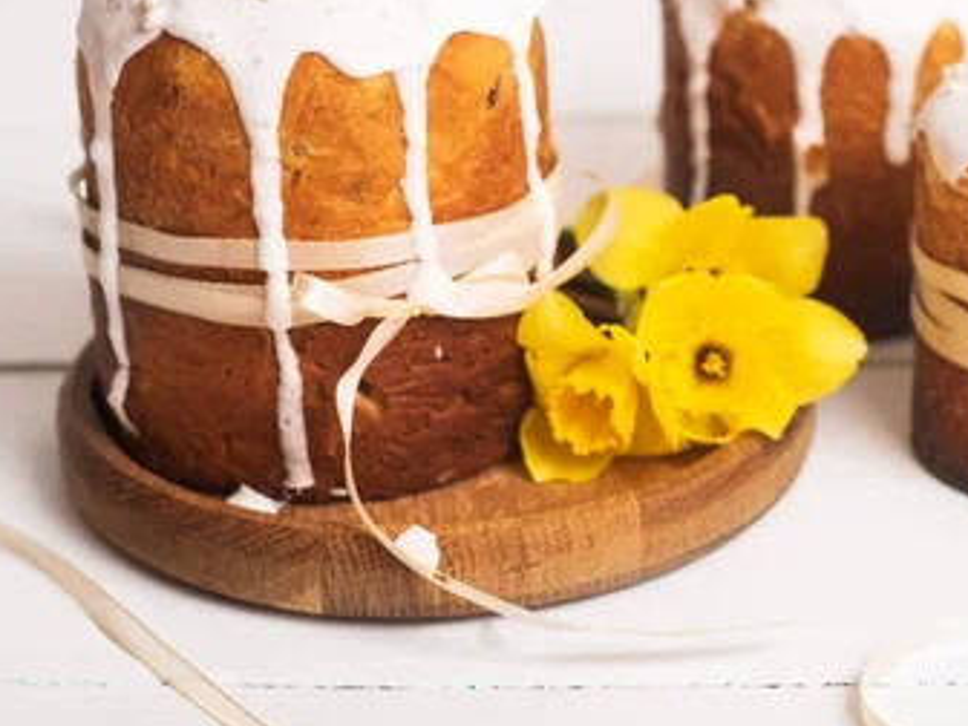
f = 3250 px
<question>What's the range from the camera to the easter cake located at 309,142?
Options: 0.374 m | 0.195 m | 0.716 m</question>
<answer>0.716 m</answer>
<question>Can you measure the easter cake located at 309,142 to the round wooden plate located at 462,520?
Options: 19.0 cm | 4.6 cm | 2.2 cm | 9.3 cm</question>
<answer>9.3 cm</answer>
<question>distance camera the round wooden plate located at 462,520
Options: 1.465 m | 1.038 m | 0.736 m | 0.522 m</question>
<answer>0.736 m</answer>
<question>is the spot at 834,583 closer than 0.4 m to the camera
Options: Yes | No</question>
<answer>No</answer>
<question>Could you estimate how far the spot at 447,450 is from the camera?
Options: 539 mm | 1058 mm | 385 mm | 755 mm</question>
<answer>755 mm</answer>
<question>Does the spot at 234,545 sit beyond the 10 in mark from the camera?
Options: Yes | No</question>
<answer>Yes</answer>
